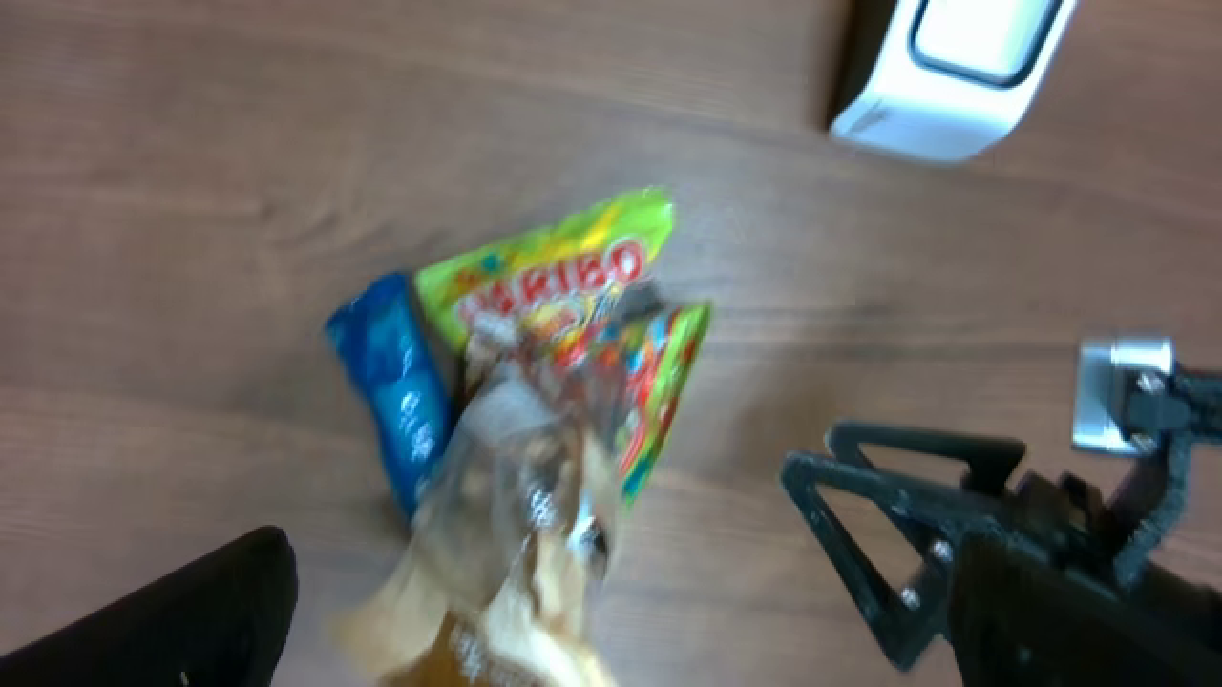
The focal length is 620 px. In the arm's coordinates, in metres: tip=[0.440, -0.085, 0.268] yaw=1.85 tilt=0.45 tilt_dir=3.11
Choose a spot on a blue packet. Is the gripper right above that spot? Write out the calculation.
Blue packet: at (375, 334)
Where the gripper would land: (548, 405)
Error right in the image: about -0.083 m
Error up in the image: about 0.032 m
Image right, in the arm's axes = (cos(yaw), sin(yaw)) = (cos(1.85), sin(1.85)) = (-0.276, 0.961)
Image up, in the arm's axes = (-sin(yaw), cos(yaw)) = (-0.961, -0.276)
Move = error right * image right + error up * image up = -0.083 * (-0.276, 0.961) + 0.032 * (-0.961, -0.276) = (-0.008, -0.089) m
New position = tip + move = (0.440, -0.085) + (-0.008, -0.089) = (0.432, -0.174) m
Distance to move = sqrt((-0.008)^2 + (-0.089)^2) = 0.089 m
Lined up (within 0.02 m)? 0.089 >= 0.02, so no
